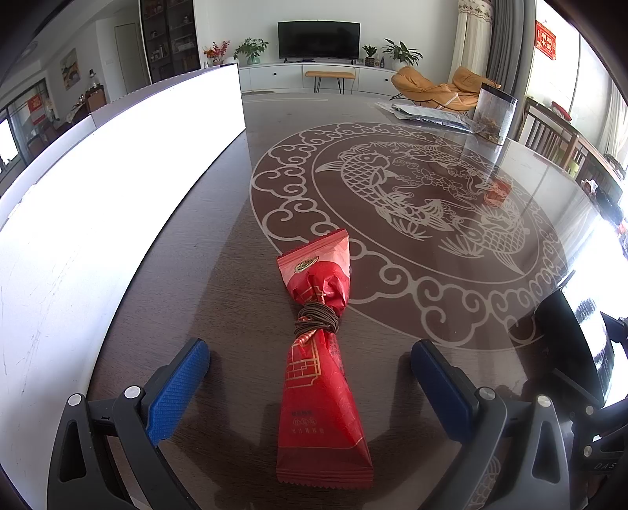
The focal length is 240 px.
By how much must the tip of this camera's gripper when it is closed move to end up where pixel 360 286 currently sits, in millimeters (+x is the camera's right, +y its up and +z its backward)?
(31, 26, -8)

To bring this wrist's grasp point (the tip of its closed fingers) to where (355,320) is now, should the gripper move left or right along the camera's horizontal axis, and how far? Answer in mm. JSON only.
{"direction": "right", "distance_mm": 25}

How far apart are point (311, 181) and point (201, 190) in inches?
4.00

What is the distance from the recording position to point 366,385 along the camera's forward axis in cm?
10.6

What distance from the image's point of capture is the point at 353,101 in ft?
1.269

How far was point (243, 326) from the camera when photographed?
0.125 metres

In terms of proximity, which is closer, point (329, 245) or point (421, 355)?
point (421, 355)

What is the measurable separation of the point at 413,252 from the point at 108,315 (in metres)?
0.211

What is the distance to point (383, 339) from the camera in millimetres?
119

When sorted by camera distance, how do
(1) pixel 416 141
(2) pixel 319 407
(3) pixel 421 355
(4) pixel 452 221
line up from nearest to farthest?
(2) pixel 319 407
(3) pixel 421 355
(4) pixel 452 221
(1) pixel 416 141

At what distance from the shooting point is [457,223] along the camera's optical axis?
0.568 ft

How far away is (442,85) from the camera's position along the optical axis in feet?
3.776

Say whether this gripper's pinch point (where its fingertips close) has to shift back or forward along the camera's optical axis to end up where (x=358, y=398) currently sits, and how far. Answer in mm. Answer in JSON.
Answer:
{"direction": "back", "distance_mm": 28}

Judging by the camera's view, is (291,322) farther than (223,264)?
No

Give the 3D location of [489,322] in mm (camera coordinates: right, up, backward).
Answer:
(116, -32, -121)

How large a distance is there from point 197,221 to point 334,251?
0.117 metres

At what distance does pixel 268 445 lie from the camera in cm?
8.9

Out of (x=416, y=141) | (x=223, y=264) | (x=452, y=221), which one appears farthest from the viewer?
(x=416, y=141)

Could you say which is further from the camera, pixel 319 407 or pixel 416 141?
pixel 416 141

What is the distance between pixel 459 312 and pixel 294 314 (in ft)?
0.330

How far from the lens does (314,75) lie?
182.8cm

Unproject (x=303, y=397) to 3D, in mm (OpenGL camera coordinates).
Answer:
(-1, -46, -80)

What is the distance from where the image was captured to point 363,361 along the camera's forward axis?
0.113 m

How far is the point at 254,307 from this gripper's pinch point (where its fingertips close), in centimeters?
3.3

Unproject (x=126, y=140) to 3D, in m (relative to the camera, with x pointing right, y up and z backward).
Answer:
(-0.118, 0.085, -0.106)

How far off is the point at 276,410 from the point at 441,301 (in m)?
0.111

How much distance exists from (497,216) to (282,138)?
0.259m
